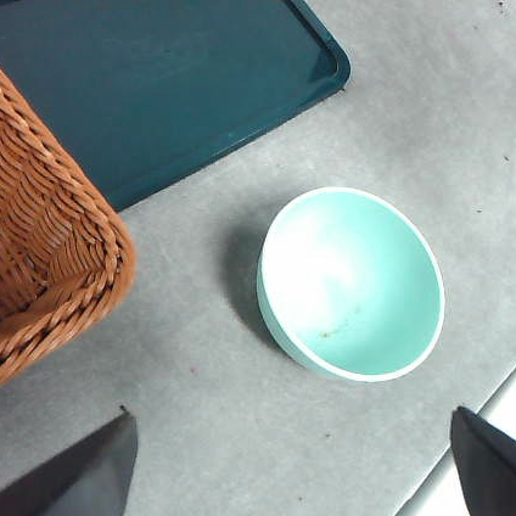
Tell me the distance from the viewpoint to the bowl near (351,284). No need to be exact. Reply in plain English. Answer: Measured from the camera, the bowl near (351,284) is 15 inches away.
Is the bowl near (351,284) located at the right of the gripper, in this picture? Answer: Yep.
